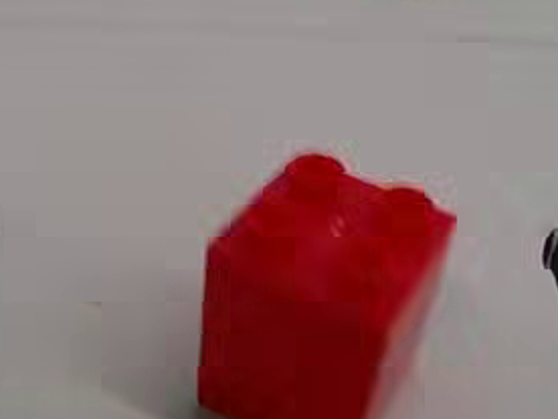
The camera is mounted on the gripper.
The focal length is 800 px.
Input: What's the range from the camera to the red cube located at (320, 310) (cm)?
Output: 11.8 cm
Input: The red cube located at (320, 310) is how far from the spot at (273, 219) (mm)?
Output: 19 mm
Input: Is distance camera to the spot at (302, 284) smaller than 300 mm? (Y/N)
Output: Y
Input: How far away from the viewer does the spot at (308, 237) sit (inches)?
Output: 5.0 in
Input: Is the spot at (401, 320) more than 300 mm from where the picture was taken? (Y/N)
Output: N
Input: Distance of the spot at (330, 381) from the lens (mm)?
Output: 125 mm
